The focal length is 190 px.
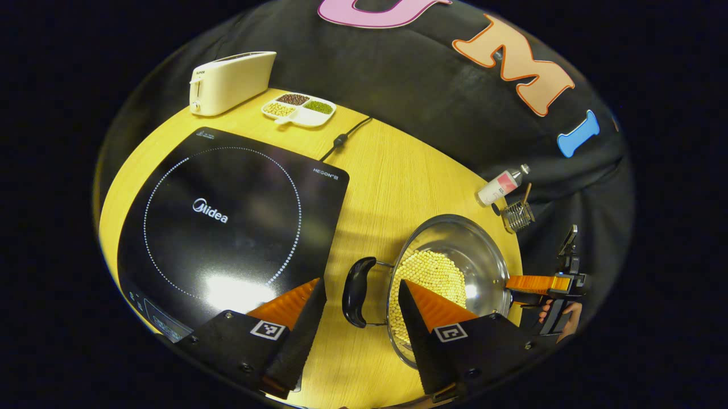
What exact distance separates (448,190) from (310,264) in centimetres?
37.5

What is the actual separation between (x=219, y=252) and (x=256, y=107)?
372mm

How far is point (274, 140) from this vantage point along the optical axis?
0.899 ft

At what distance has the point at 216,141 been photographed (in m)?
0.166

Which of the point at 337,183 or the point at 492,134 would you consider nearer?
the point at 337,183

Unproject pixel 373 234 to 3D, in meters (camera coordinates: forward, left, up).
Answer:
(0.261, -0.014, -0.043)

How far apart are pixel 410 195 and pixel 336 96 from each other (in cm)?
34.8

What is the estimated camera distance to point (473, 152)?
0.458 m

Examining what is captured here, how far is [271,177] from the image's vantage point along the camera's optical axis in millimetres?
181

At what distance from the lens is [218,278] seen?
10.5 centimetres

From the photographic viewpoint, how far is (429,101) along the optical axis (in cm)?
35.6

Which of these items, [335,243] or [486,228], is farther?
[486,228]

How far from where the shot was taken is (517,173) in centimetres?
33.5

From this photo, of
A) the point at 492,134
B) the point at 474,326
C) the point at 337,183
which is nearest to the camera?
the point at 474,326

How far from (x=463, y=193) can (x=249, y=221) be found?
47.2 cm

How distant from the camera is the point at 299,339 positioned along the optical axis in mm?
66

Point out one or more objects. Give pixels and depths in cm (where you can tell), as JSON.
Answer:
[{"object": "black handle", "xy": [355, 292]}, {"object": "induction cooktop", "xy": [227, 221], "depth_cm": 13.7}]

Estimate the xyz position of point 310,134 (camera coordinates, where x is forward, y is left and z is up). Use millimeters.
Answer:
(313, 102, 160)
